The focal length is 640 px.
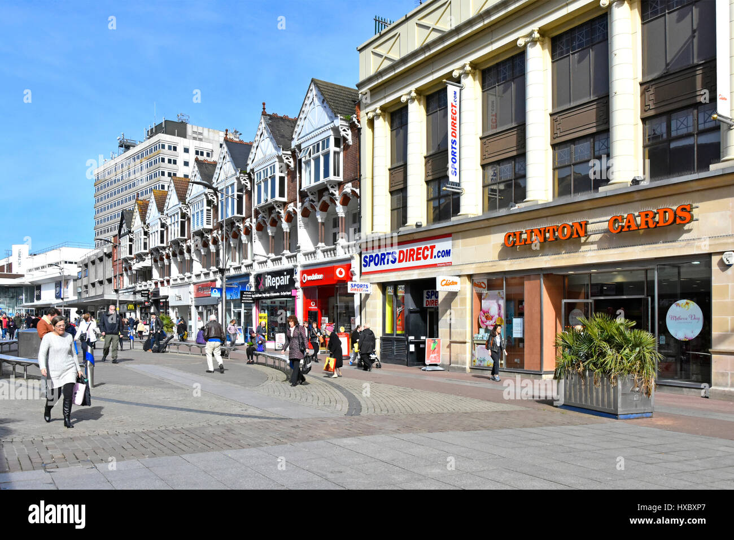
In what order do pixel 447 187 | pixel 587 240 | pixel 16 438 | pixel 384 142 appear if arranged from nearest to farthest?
pixel 16 438
pixel 587 240
pixel 447 187
pixel 384 142

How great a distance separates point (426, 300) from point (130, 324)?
1041 inches

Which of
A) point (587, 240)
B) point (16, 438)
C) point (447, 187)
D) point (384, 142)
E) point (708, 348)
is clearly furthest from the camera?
point (384, 142)

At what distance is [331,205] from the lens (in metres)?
33.5

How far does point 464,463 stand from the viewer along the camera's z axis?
7617 millimetres

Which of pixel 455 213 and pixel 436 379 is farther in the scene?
pixel 455 213

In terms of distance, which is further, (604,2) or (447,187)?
(447,187)

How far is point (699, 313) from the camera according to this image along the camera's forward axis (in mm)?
15367

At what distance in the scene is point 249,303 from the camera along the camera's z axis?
1517 inches

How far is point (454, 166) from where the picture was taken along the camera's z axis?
75.6 feet

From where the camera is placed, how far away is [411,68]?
2592 cm

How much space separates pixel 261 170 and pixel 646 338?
31091mm

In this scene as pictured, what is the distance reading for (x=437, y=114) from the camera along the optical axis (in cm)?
2522

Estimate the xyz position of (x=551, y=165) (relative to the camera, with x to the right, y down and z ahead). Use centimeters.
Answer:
(574, -324, 2005)

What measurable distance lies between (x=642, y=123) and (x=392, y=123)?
41.7 ft

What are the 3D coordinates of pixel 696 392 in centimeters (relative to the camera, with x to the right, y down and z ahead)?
(784, 291, 1534)

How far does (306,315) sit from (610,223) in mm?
20609

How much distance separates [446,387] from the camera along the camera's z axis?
17.6m

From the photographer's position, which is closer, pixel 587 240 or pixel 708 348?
pixel 708 348

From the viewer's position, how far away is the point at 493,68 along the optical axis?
2258 centimetres

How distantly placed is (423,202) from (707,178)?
475 inches

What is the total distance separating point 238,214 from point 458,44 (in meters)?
23.7

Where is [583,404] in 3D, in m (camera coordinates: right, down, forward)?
(4.21, 2.62, 12.52)
